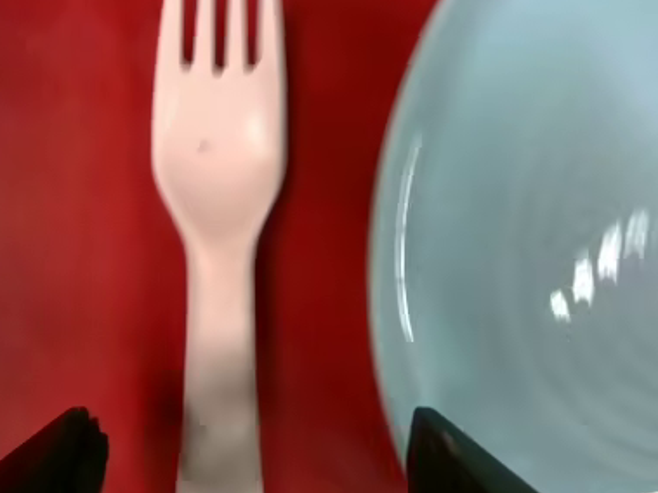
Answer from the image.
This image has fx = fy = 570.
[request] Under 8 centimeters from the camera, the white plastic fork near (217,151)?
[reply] no
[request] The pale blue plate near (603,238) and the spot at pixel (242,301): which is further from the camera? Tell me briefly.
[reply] The pale blue plate near (603,238) is further.
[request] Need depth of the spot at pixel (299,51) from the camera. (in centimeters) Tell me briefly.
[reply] Close to 11.5 centimeters.
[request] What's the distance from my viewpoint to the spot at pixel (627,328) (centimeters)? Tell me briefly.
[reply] It's roughly 14.3 centimeters from the lens.
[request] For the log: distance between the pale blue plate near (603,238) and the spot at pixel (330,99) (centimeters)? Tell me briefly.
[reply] Around 7.2 centimeters.
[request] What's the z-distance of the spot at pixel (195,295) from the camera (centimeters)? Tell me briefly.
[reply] Roughly 10.7 centimeters.
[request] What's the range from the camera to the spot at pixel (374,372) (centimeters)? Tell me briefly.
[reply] Roughly 12.6 centimeters.
